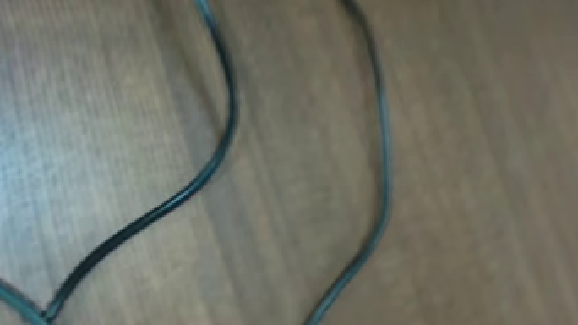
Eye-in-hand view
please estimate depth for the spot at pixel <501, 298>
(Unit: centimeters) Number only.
24.8
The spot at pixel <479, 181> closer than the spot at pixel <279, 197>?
Nope
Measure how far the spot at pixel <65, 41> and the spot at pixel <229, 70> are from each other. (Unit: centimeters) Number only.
5.8
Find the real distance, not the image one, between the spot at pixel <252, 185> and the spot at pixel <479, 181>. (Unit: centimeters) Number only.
11.8
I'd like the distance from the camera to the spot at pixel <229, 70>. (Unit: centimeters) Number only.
20.8
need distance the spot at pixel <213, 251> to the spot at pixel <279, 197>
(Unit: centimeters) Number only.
3.3
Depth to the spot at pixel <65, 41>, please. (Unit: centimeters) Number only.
18.4
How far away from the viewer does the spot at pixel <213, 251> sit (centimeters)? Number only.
19.0
